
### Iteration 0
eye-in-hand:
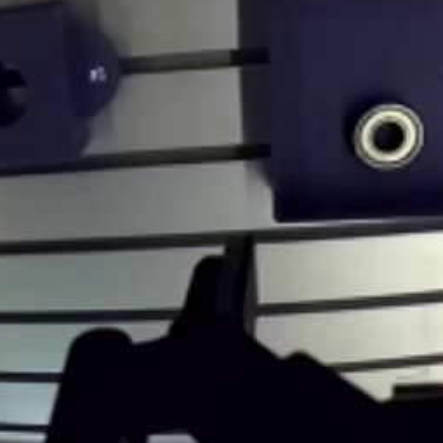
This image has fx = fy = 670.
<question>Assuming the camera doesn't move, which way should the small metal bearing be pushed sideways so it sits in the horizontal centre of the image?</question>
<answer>left</answer>

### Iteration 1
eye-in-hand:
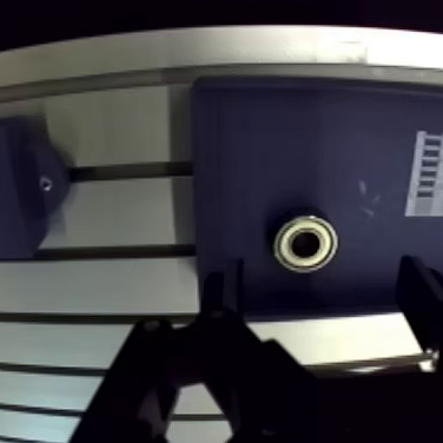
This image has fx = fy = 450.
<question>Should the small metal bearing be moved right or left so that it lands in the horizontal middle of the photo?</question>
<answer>left</answer>

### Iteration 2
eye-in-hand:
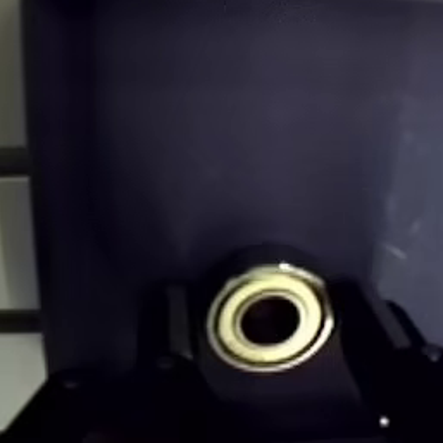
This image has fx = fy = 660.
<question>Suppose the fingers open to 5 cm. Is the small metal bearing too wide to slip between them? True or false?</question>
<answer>False</answer>
